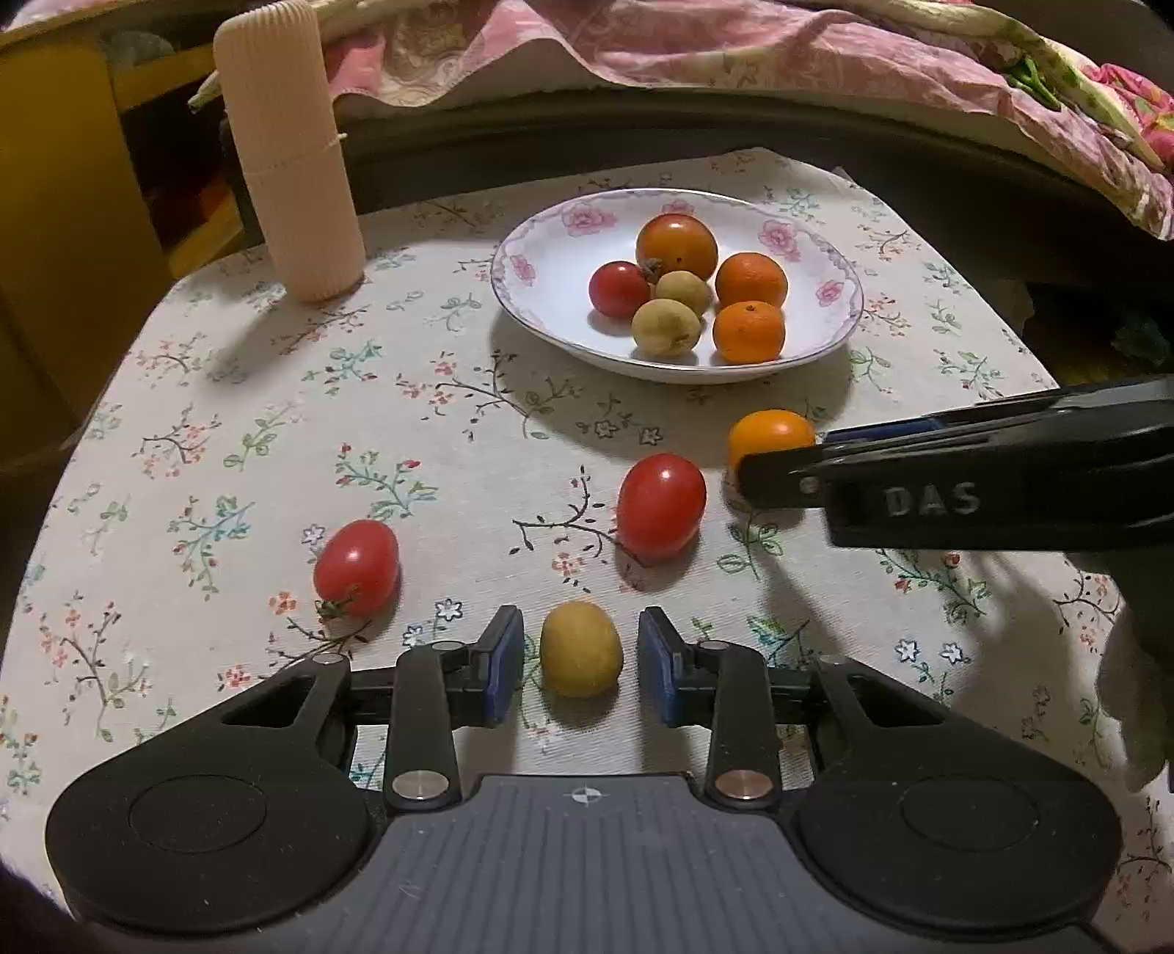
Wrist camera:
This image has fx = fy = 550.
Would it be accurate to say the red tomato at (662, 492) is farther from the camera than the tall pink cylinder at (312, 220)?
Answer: No.
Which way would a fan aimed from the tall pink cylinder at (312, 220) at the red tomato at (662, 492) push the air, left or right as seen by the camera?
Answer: Right.
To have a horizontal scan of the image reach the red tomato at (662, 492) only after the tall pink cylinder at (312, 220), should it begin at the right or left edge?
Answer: Left.
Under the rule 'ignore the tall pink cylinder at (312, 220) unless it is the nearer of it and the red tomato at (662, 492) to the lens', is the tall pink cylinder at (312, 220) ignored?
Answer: Yes.
